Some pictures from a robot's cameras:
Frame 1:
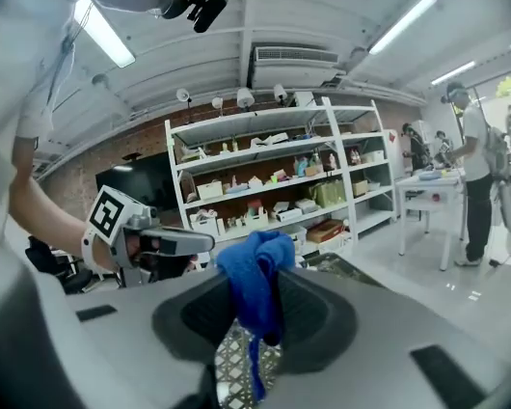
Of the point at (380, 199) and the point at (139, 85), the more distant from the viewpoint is the point at (380, 199).
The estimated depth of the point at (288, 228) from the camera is 1.7 m.
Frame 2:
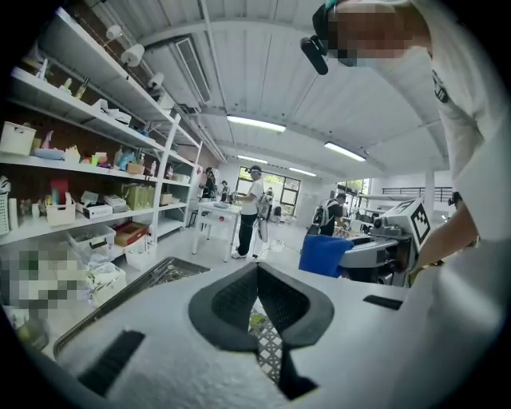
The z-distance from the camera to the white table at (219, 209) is 1.6 m.
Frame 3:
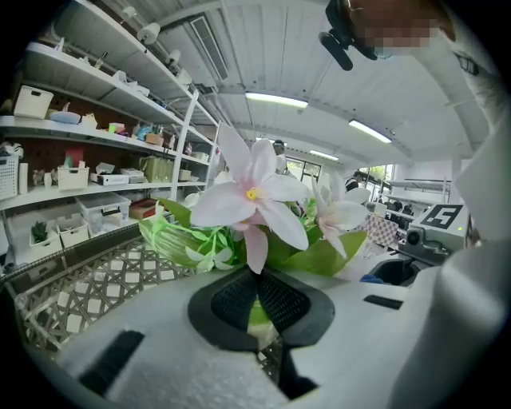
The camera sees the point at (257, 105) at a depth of 2.7 m.
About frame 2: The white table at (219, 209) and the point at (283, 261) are 1.5 m apart.
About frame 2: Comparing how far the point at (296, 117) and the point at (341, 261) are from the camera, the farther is the point at (296, 117).
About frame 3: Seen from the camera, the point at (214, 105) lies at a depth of 2.4 m.
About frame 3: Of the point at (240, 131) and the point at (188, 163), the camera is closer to the point at (188, 163).
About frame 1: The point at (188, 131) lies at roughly 1.4 m from the camera.
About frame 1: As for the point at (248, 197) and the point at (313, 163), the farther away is the point at (248, 197).
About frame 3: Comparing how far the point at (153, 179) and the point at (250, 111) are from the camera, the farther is the point at (250, 111).
